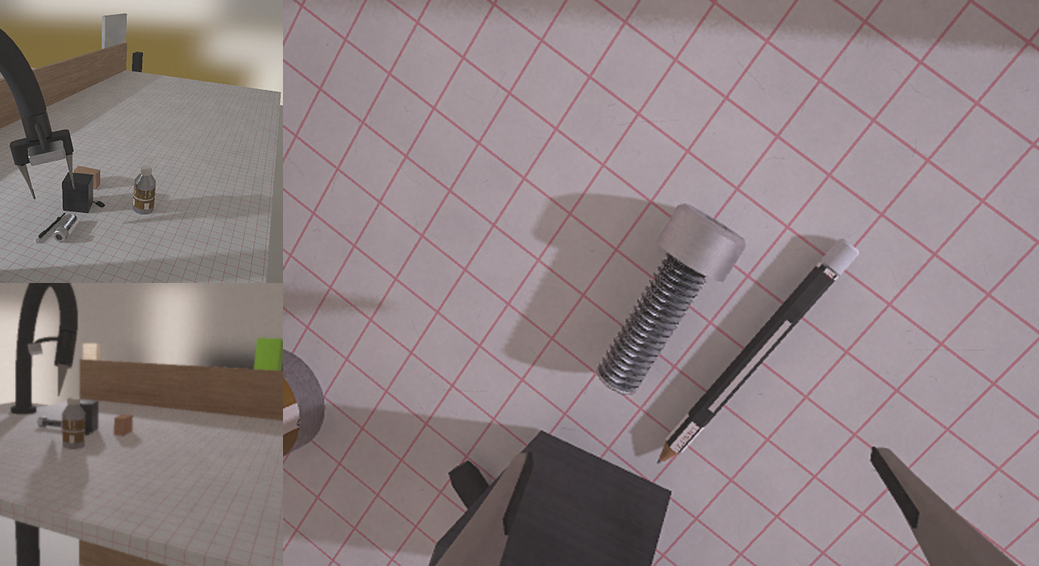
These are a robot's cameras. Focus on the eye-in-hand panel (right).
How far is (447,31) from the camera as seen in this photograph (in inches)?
8.70

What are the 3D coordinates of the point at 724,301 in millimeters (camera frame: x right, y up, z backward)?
(27, -8, -218)

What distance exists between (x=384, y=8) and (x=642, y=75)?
120 millimetres

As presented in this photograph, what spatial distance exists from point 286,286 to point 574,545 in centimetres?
19.4

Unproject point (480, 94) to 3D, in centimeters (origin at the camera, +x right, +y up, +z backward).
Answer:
(-7.9, 8.2, -22.3)

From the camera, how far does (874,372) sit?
0.212 m

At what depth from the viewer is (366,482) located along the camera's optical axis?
264 millimetres

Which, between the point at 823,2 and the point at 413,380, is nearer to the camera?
the point at 823,2

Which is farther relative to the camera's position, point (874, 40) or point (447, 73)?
point (447, 73)

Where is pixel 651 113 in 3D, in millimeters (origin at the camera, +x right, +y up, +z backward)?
(-4, 70, -212)

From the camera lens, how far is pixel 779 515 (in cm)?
22.8

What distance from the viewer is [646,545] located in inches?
7.70

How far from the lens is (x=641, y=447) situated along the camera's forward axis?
235 millimetres

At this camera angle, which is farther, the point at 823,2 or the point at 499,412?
the point at 499,412

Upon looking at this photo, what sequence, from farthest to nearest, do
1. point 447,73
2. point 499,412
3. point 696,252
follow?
point 499,412, point 447,73, point 696,252

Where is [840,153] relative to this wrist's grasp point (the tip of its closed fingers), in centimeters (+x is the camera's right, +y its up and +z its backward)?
(6.0, 9.4, -7.2)

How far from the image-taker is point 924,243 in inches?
7.92

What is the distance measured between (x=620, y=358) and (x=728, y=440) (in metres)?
0.065

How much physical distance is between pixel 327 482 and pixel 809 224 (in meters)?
0.274

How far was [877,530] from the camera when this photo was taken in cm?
22.2

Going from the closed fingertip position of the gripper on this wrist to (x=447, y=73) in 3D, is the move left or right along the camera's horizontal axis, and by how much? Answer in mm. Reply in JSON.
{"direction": "left", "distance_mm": 103}

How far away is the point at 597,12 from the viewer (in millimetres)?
209

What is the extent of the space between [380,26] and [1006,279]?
0.282m

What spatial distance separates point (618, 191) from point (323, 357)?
0.174m

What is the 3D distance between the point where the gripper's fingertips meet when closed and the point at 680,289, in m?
0.079

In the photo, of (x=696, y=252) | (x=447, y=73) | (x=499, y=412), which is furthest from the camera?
(x=499, y=412)
